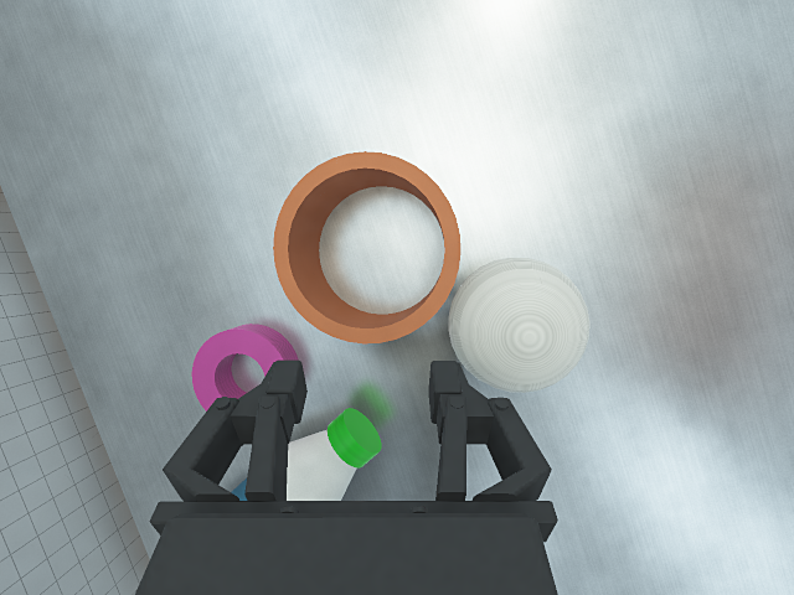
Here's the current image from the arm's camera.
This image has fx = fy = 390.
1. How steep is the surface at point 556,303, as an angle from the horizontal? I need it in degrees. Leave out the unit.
34
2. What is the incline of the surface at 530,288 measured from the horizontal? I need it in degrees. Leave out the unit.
37
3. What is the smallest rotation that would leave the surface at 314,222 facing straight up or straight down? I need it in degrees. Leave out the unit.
90
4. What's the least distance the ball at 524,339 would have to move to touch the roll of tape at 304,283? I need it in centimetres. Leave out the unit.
0.4
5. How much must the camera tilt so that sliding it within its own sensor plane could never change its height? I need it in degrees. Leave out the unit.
9
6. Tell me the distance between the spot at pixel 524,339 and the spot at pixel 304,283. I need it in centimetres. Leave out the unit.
11.1
